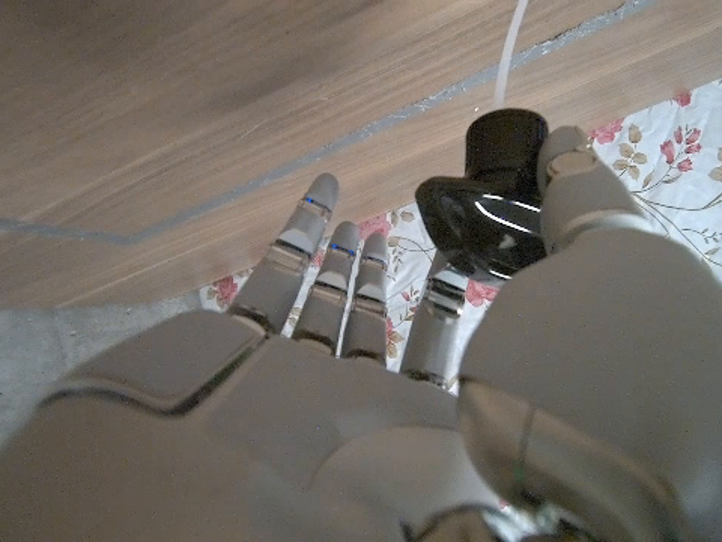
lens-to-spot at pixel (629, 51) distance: 288 millimetres
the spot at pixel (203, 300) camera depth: 655 millimetres
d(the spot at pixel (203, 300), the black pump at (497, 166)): 642 millimetres
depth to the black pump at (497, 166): 112 millimetres
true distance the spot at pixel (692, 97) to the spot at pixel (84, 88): 671 millimetres
